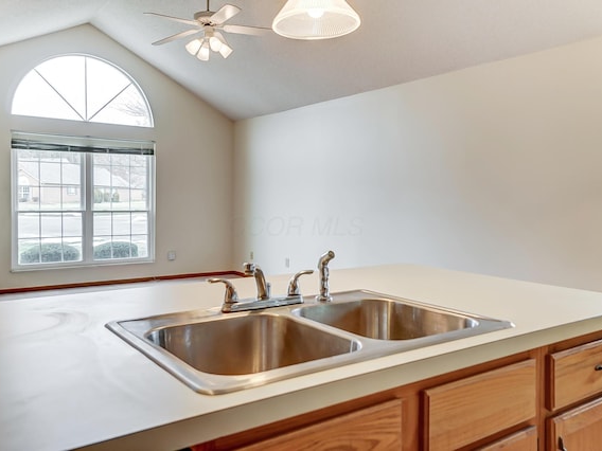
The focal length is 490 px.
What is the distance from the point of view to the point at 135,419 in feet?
2.34

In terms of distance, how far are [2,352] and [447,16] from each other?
369 centimetres

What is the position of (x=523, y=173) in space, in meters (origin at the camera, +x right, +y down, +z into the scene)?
(1.79, -0.42, 3.96)

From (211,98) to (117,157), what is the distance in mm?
1588

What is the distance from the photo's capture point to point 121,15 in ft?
18.4

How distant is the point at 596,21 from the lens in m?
3.33

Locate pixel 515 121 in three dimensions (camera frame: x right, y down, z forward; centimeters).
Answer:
(174, -85, 399)

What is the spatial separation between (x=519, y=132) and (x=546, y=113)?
244 mm

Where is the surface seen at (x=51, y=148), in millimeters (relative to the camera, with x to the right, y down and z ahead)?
(-3222, -992, 6270)

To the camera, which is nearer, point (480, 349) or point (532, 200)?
point (480, 349)

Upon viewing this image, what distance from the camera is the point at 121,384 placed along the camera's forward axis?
2.78 feet

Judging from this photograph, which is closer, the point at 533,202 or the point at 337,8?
the point at 337,8

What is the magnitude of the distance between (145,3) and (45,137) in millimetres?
2321

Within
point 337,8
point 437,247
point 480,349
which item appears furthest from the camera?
point 437,247

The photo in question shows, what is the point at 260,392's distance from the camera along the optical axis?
0.82 m

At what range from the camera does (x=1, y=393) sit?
80 centimetres

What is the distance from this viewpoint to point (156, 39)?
19.2 feet

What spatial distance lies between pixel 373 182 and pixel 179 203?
10.7 feet

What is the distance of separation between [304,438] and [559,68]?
3.78 meters

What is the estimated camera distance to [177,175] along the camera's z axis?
7207 millimetres

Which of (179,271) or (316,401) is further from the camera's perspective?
(179,271)

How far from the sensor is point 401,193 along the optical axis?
16.2 ft

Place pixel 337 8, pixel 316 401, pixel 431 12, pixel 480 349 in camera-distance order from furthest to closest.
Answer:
pixel 431 12 > pixel 337 8 > pixel 480 349 > pixel 316 401
